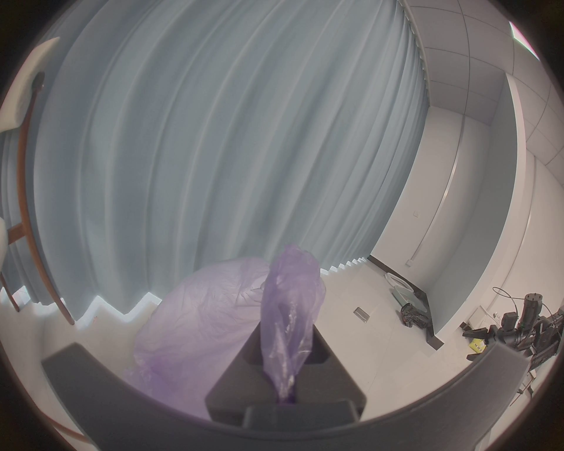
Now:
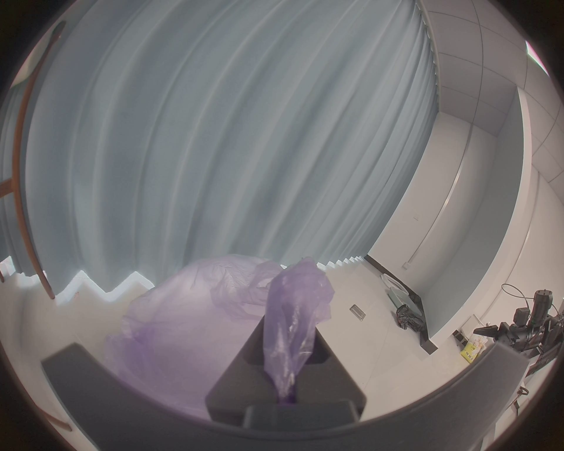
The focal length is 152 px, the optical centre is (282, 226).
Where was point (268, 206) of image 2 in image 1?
[266, 225]
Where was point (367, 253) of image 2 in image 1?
[370, 253]
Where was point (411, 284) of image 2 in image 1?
[416, 281]
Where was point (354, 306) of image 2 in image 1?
[358, 308]
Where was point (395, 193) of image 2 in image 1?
[392, 193]
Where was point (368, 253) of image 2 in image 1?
[371, 254]
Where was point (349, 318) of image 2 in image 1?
[353, 321]
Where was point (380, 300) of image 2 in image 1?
[384, 300]
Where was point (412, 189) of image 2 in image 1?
[410, 186]
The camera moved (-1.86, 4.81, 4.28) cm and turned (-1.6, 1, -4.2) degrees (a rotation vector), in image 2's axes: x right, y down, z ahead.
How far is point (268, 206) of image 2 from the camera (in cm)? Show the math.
Same point in image 1: (266, 225)
Lens distortion: small
Without the rotation = (266, 225) rotated by (1.6, -1, 4.2) degrees = (264, 219)
Parallax in y = 219 - 206 = 13 px
Pixels from centre = 219 - 226 = -7 px
Depth = (focal length * move down - pixels from centre * move ahead) / parallax = (152 * 4.81 - (-7) * 4.28) / 13 = (731.12 - (-29.96)) / 13 = 761.08 / 13 = 58.5 cm
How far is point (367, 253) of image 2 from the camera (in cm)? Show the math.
Same point in image 1: (370, 253)
Lens distortion: too large to triangulate
Depth by eye: about 214.7 cm
